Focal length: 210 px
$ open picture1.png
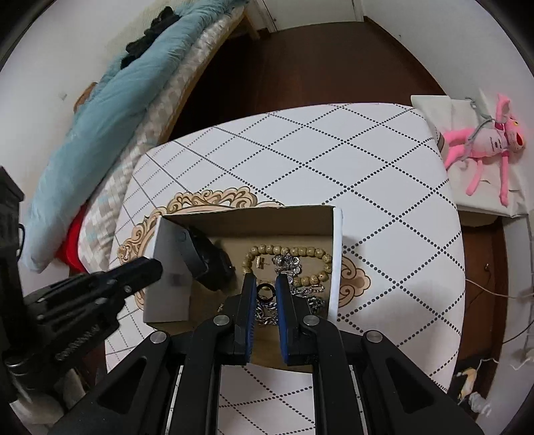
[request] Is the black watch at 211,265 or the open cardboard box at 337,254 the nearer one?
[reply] The open cardboard box, I think.
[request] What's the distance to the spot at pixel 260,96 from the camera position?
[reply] Around 97.1 centimeters.
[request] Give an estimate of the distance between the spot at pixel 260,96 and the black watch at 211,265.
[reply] Close to 108.0 centimeters.
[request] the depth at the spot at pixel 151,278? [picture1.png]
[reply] About 14.4 centimeters.
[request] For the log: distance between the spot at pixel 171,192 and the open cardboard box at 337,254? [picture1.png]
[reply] roughly 28.1 centimeters
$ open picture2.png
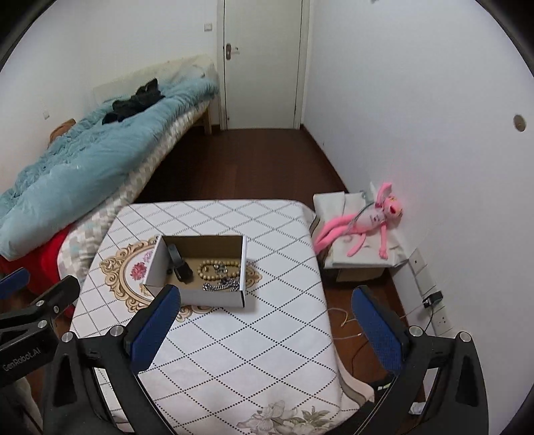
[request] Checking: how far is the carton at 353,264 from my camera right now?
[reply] About 72.4 centimeters.
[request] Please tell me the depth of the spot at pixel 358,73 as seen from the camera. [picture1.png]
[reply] Depth: 81.0 centimeters.
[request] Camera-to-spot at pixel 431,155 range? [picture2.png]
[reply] Depth: 51.2 centimeters.
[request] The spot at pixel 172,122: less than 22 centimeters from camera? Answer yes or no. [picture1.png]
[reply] no
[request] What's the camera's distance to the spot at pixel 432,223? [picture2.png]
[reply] Close to 54.7 centimeters.
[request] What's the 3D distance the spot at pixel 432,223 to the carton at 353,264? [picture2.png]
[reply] It comes to 34.6 centimeters.
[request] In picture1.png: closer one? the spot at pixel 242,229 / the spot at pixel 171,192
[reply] The spot at pixel 242,229 sits closer.
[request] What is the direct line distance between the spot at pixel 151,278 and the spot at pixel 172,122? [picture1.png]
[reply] roughly 57.2 centimeters
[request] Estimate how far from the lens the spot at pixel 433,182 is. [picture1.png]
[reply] Looks like 17.4 centimeters.
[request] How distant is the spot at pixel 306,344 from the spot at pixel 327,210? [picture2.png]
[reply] I get 71.1 centimeters.
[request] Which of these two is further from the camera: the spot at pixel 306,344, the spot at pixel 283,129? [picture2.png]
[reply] The spot at pixel 283,129.
